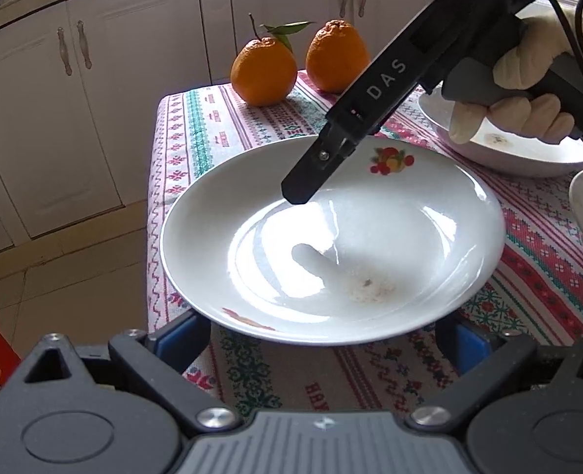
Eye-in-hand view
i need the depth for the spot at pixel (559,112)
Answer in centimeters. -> 16.0 centimeters
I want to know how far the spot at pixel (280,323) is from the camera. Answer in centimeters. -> 14.7 centimeters
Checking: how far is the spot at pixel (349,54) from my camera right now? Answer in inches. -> 15.3 inches
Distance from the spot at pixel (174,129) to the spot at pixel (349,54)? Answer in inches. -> 8.6 inches
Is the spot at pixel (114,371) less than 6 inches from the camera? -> Yes
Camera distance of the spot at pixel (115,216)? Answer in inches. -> 43.9 inches
